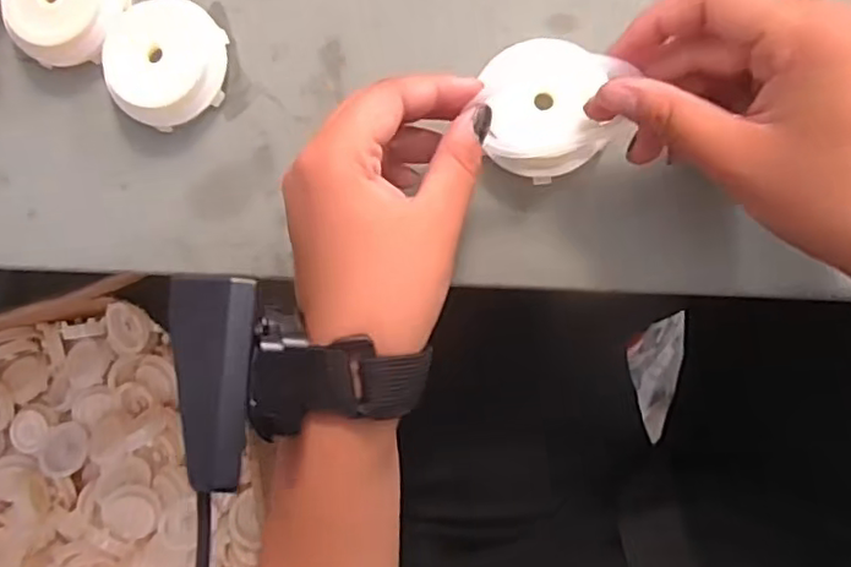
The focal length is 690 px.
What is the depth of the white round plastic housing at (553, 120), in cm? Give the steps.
Opposite edges: (481, 72), (628, 71)
Real size ≈ 6.3 cm
Apparent size = √((628 - 481)² + (72 - 71)²) = 147 px
Distance = focal length × real size / apparent size = 690 × 6.3 / 147 = 29.6 cm
